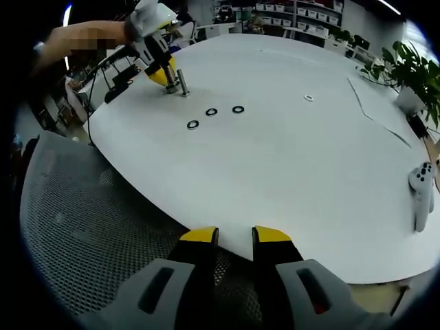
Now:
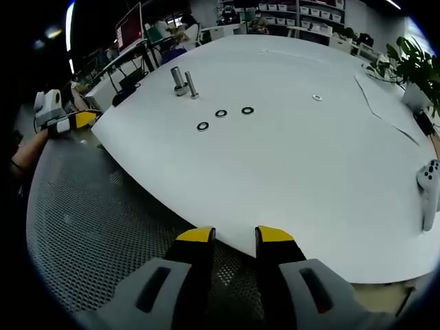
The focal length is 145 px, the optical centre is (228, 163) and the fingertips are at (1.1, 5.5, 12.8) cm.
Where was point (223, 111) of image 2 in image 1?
[214, 109]
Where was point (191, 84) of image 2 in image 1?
[183, 82]
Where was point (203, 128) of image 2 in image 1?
[194, 127]
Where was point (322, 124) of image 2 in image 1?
[313, 125]
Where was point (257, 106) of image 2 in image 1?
[248, 105]
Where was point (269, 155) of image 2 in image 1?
[260, 155]
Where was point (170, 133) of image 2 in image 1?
[161, 131]
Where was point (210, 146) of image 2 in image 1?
[201, 146]
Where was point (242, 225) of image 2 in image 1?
[238, 225]
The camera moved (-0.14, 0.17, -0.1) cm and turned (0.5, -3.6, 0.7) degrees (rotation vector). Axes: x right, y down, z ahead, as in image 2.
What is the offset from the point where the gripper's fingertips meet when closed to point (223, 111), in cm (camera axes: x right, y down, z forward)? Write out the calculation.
Match in image 1: (214, 109)
Lens distortion: small
Corrected for the turn = (214, 109) rotated by (-0.5, 3.6, -0.7) degrees = (223, 111)
Disparity in x = 223 - 223 = 0 px, too small to triangulate
Depth ≈ 23.3 cm
Right of the camera ≈ -0.9 cm
Down from the camera ≈ -8.8 cm
From the fingertips = (right, down, depth) - fingertips = (-0.9, -8.8, 23.3) - (1.1, 5.5, 12.8) = (-2.0, -14.3, 10.5) cm
Between the fingers? no
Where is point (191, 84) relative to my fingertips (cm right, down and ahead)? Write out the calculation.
Match in image 1: (183, 82)
Lens distortion: too large to triangulate
Depth ≈ 25.0 cm
Right of the camera ≈ -7.4 cm
Down from the camera ≈ -15.7 cm
From the fingertips = (right, down, depth) - fingertips = (-7.4, -15.7, 25.0) - (1.1, 5.5, 12.8) = (-8.5, -21.2, 12.2) cm
Between the fingers? no
